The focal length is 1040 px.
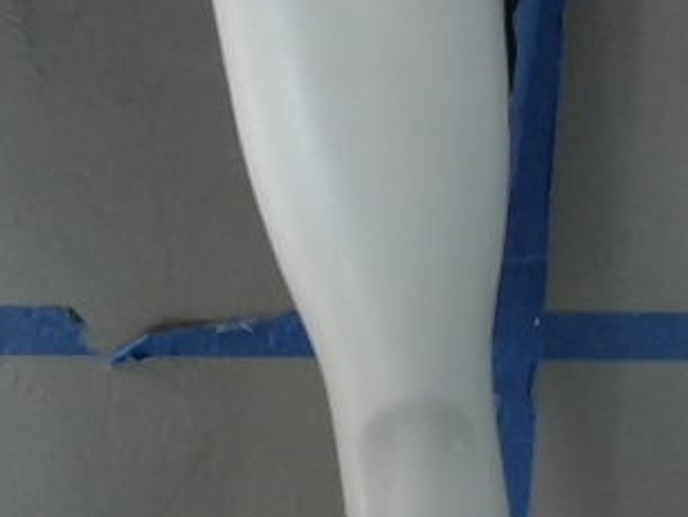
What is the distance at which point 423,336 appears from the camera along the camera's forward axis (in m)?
0.143

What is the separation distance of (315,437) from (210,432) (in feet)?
0.069

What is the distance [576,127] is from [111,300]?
9.3 centimetres

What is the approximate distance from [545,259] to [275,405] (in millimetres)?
59

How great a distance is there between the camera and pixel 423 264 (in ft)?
0.468

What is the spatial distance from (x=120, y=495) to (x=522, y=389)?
8.3cm

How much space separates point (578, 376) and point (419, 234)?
0.078 meters

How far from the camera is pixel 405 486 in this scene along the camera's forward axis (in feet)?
0.464

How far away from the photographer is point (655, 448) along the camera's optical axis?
21.1cm

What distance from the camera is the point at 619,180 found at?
19.7 centimetres

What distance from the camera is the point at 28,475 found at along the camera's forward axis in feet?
0.674

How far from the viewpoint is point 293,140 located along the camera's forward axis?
0.458 feet

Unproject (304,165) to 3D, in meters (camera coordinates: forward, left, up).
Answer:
(0.140, 0.005, 0.013)

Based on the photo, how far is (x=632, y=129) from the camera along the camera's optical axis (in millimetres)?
195

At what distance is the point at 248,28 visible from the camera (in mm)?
139

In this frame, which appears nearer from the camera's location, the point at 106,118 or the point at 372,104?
the point at 372,104

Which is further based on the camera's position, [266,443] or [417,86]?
[266,443]

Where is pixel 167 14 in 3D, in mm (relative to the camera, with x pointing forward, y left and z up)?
(185, 31, 43)

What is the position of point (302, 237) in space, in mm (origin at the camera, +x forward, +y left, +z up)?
(144, 6, 3)

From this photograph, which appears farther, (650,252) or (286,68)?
(650,252)
